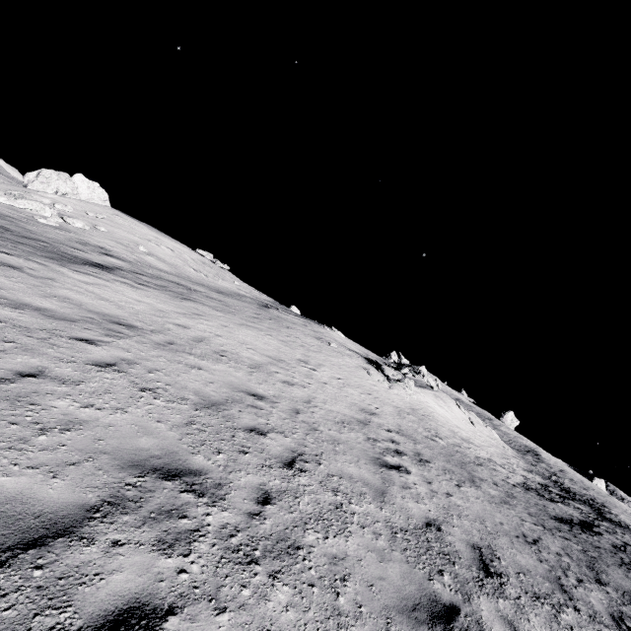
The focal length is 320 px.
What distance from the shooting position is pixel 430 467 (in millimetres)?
9938

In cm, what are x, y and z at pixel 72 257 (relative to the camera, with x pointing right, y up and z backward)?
(-976, 232, -1267)

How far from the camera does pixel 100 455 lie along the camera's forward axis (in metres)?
4.07

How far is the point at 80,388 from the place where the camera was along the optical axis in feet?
16.9

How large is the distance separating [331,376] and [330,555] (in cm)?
991

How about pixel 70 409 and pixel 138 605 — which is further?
pixel 70 409

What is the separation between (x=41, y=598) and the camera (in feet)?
7.95

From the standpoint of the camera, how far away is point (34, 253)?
10.8 meters

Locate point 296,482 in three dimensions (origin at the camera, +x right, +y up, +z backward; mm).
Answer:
(-340, -2959, -5586)

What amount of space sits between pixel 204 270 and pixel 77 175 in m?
14.4

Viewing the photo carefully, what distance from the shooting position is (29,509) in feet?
9.89

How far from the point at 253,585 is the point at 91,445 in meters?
2.70

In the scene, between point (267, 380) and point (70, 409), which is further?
point (267, 380)

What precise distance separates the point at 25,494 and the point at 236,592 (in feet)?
7.60

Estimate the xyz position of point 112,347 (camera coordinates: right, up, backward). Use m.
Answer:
(-4.58, -0.72, -7.13)

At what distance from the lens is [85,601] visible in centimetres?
253

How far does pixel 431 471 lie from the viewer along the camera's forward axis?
9.64 m

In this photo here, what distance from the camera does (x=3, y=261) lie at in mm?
8820

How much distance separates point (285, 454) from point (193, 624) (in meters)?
3.64

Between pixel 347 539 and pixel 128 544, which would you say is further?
pixel 347 539

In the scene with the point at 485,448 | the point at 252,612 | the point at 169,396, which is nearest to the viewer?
the point at 252,612

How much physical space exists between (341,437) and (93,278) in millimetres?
10072

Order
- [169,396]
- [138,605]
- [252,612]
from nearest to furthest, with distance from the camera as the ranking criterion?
[138,605] → [252,612] → [169,396]
